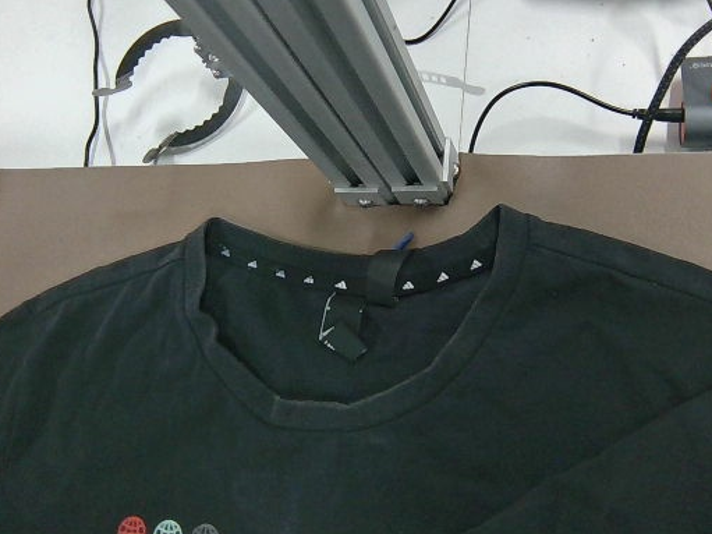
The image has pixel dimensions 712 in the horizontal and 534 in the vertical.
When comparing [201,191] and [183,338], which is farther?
[201,191]

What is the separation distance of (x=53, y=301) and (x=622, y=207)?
0.352 metres

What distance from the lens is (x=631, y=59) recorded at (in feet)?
1.525

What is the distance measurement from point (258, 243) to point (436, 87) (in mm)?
216

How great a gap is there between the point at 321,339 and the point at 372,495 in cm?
8.4

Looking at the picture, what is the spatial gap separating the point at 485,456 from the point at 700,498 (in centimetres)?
9.7

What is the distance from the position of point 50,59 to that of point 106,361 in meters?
0.405

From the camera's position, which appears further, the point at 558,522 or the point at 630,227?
the point at 630,227

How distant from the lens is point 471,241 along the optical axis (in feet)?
1.137

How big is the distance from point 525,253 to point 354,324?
0.099 metres

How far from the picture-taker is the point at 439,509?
32.0 centimetres

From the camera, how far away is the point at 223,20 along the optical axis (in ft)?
0.735

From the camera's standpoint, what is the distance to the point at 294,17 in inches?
8.45

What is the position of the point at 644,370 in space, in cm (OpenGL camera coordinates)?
(13.9, -5.0, -30.5)

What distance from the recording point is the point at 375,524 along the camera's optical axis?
32.8 cm

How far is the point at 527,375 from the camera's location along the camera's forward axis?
323mm

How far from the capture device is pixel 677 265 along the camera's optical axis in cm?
31.0

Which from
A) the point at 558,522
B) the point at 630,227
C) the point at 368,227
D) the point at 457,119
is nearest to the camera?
the point at 558,522

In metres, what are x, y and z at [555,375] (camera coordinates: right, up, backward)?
(0.099, -0.054, -0.319)

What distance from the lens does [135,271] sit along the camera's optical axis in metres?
0.415

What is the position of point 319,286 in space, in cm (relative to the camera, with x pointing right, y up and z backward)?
(-2.1, -1.1, -37.1)

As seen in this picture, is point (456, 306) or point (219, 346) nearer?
point (456, 306)

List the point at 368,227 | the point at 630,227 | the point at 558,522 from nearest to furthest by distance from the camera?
the point at 558,522 → the point at 630,227 → the point at 368,227
